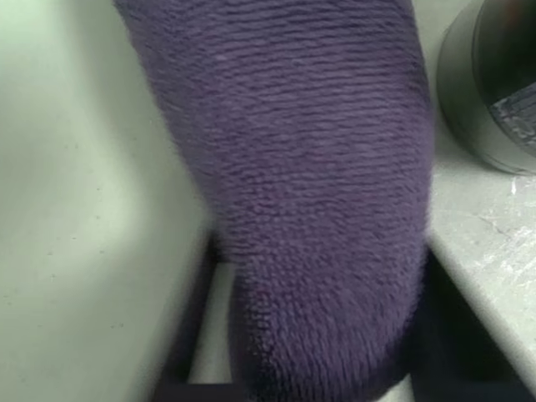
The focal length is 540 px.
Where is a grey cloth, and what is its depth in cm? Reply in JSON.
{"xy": [268, 17], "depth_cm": 9.8}
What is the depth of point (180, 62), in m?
0.10
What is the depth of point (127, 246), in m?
0.14
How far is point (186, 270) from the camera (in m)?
0.14
